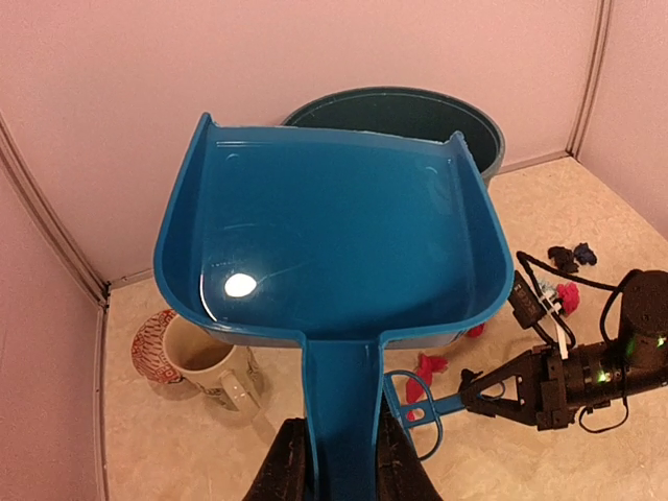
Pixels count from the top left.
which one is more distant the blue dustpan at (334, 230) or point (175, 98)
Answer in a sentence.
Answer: Of the blue dustpan at (334, 230) and point (175, 98), the more distant from the viewpoint is point (175, 98).
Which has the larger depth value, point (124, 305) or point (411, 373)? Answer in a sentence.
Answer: In terms of distance to the camera, between point (124, 305) and point (411, 373) the larger belongs to point (124, 305).
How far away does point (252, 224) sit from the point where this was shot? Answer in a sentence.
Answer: Looking through the camera, point (252, 224) is about 14 cm away.
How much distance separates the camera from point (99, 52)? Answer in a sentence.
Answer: The distance from the camera to point (99, 52) is 38 cm.
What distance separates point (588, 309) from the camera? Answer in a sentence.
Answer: Relative to the camera, point (588, 309) sits at a depth of 50 cm.
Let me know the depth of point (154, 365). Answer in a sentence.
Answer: Point (154, 365) has a depth from the camera of 45 cm.
